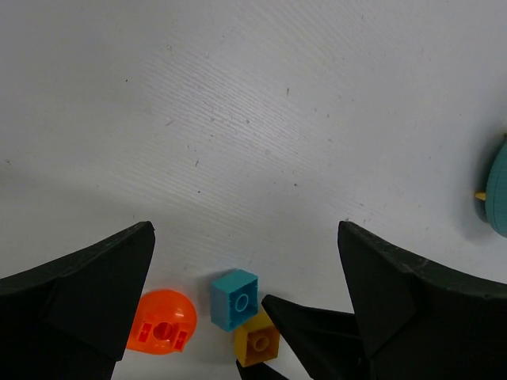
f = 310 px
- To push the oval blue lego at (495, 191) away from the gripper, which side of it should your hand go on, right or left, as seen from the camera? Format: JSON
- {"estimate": "left"}
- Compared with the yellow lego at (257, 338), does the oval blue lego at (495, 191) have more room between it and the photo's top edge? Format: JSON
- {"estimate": "no"}
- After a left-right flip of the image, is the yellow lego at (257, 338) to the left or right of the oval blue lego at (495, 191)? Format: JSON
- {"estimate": "right"}
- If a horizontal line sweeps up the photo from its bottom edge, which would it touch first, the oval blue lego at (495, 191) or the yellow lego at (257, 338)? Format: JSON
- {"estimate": "the yellow lego"}
